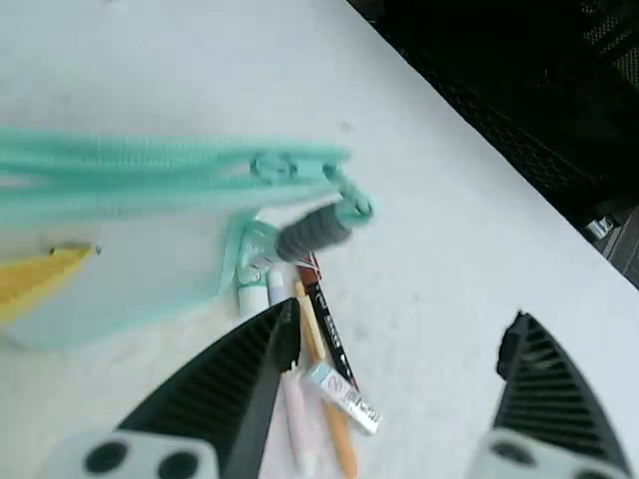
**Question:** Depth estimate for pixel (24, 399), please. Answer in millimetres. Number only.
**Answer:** 260

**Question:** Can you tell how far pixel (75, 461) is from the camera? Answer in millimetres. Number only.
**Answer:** 70

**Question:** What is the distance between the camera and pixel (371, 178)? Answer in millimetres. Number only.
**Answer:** 390

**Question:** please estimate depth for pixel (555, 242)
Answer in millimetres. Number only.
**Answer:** 434

